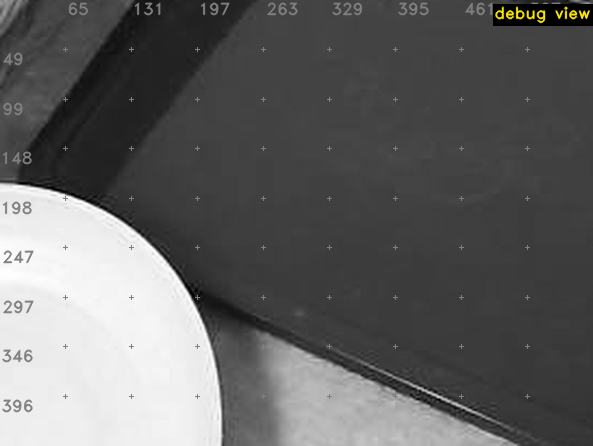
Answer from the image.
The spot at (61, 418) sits 31 cm from the camera.
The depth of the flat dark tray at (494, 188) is 33 cm.
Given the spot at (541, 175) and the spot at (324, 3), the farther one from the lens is the spot at (324, 3).
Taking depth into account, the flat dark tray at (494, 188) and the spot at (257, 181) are 8 cm apart.
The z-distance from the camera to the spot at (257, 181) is 34 cm.
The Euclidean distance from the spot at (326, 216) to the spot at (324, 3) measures 9 cm.
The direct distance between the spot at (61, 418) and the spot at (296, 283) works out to 9 cm.
